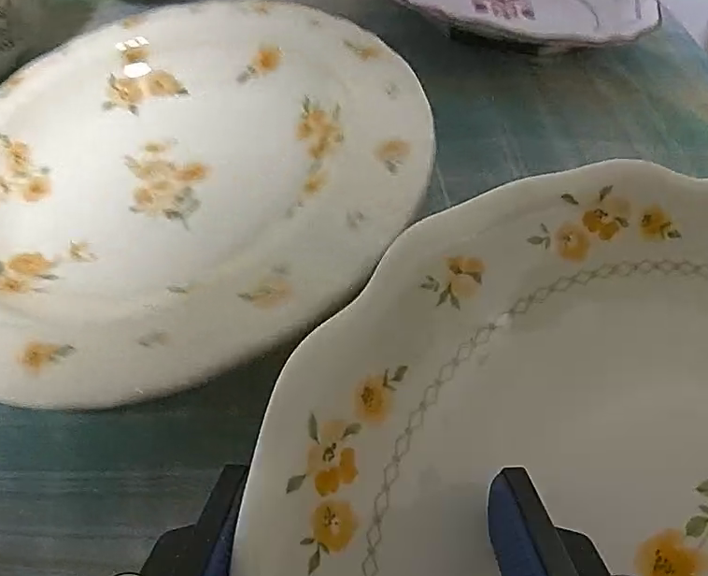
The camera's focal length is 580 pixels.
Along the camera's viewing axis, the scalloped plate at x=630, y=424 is 12.6 centimeters out.
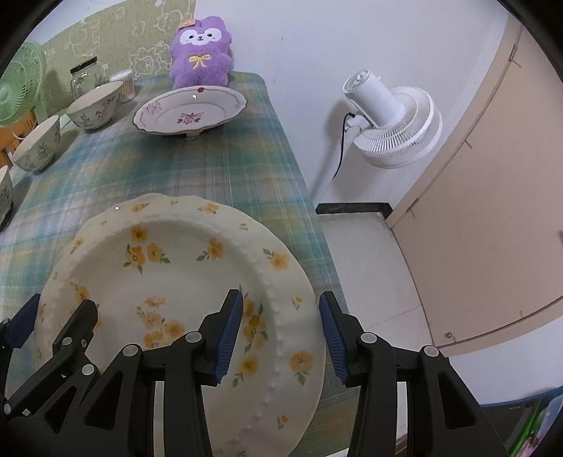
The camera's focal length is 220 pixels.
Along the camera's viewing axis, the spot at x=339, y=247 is 109.2 centimeters out.
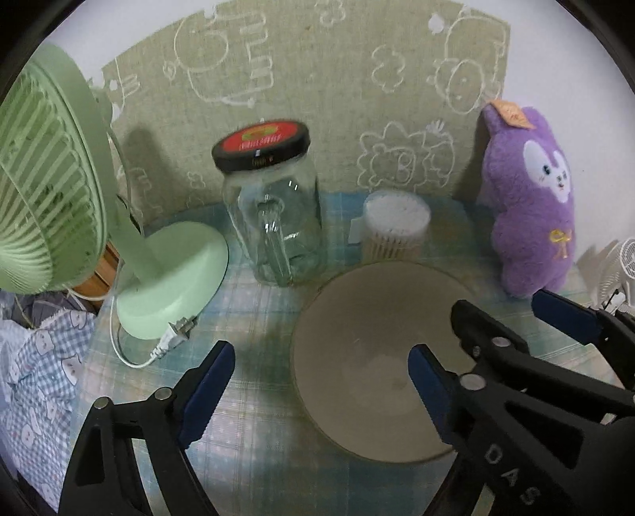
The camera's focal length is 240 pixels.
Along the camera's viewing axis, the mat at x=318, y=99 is 20.8 centimeters out.
